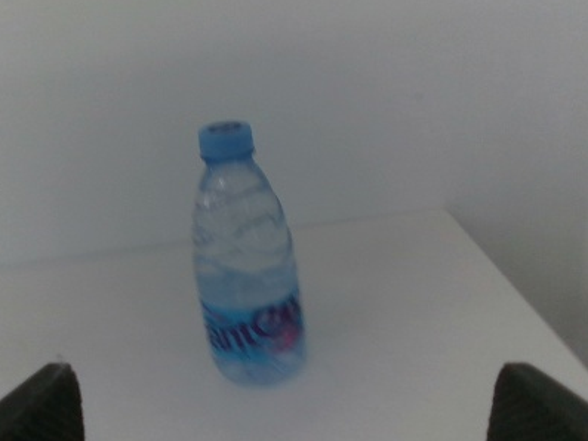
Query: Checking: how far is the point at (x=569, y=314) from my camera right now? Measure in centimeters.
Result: 74.3 cm
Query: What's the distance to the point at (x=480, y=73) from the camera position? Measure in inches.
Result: 24.3 in
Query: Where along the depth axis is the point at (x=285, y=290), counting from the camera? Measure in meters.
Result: 0.411 m
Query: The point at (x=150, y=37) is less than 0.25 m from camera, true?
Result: no
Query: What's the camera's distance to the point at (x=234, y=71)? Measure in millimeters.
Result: 592 mm
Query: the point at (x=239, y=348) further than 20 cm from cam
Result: yes
